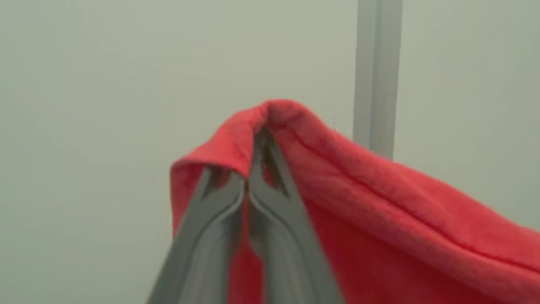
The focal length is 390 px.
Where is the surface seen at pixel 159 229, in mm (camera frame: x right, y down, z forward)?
(-153, 106, 536)

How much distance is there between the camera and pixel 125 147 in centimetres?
48.9

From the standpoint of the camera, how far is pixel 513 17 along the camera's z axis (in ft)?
1.996

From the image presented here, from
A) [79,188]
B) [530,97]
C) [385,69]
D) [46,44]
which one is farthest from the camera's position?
[530,97]

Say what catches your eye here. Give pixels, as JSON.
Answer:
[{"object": "garment", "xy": [441, 291]}]

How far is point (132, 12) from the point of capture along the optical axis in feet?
1.447

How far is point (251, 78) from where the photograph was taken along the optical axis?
1.671 feet

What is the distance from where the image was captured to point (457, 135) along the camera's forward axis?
2.116ft

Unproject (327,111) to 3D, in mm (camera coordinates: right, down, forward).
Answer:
(80, -58, 554)

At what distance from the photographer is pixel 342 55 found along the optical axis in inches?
21.20

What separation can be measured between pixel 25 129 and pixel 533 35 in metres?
0.751

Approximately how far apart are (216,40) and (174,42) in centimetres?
5.4

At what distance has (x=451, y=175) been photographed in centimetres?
66.0

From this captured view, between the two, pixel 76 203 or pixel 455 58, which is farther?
pixel 455 58

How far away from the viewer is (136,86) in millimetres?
468

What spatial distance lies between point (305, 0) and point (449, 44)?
239 mm

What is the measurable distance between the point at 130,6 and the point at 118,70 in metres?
0.078

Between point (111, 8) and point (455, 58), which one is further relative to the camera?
point (455, 58)
